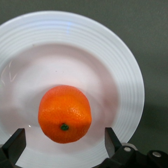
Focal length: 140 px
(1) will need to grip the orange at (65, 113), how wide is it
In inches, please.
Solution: About 2.4 inches
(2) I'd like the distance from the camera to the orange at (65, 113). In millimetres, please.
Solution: About 143 millimetres
